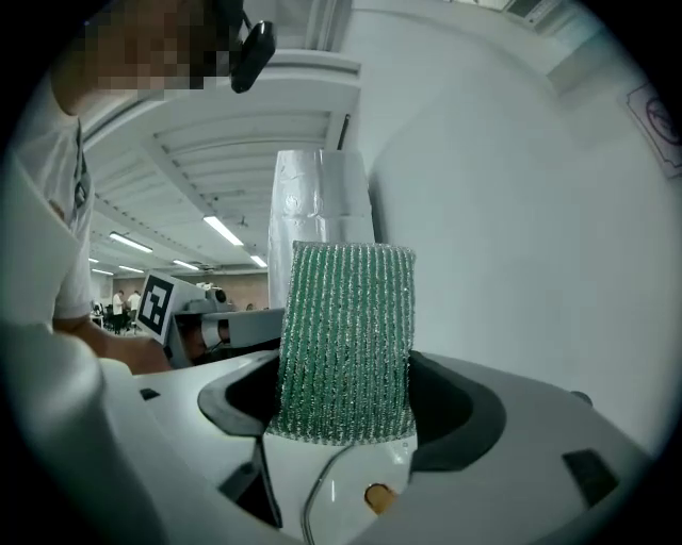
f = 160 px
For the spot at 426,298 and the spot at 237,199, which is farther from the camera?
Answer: the spot at 237,199
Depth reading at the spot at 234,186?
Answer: 69.6 inches
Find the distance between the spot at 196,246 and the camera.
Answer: 125.5 inches
